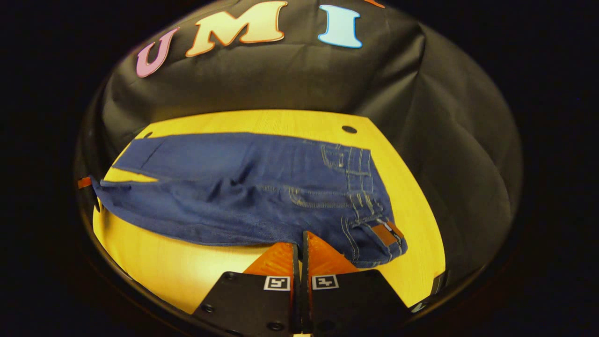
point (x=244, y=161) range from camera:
29.0 cm
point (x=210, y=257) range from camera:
15.0 cm
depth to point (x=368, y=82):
52.9 cm
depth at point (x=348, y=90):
56.3 cm
